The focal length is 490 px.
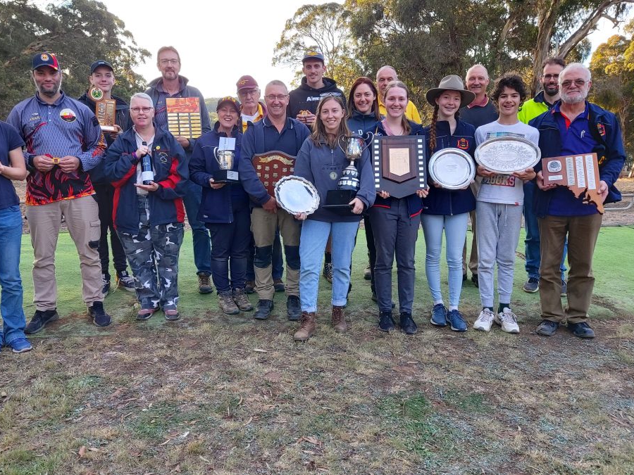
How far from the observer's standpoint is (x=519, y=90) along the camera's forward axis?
13.5 ft

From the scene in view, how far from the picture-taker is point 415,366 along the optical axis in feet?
11.6

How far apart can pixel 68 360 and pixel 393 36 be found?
2147 cm

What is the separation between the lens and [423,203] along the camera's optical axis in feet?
13.8

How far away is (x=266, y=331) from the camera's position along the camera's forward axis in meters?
4.22

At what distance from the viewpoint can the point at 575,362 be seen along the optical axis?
3659 millimetres

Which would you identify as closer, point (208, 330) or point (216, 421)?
point (216, 421)

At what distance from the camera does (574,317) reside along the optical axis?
424 centimetres

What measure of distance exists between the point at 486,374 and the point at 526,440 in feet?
2.63

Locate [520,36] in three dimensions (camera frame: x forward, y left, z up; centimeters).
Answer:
(1978, -806, 795)

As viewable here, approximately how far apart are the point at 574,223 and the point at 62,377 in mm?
4072

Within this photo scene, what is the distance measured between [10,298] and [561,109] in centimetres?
466

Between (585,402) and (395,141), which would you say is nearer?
(585,402)

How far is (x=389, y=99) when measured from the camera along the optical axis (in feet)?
13.4

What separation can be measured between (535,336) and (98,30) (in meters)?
23.2

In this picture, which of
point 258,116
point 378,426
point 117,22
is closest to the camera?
point 378,426

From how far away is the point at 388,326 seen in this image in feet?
13.8

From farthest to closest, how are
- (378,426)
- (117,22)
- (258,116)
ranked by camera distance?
(117,22), (258,116), (378,426)

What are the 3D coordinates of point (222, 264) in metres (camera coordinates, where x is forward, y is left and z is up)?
(4.61, 0.90, -0.25)

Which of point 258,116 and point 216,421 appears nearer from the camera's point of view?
point 216,421

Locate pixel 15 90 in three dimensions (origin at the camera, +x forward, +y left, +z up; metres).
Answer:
(17.15, 10.77, 5.27)

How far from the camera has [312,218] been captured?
4.04 metres

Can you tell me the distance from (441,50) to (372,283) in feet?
59.8
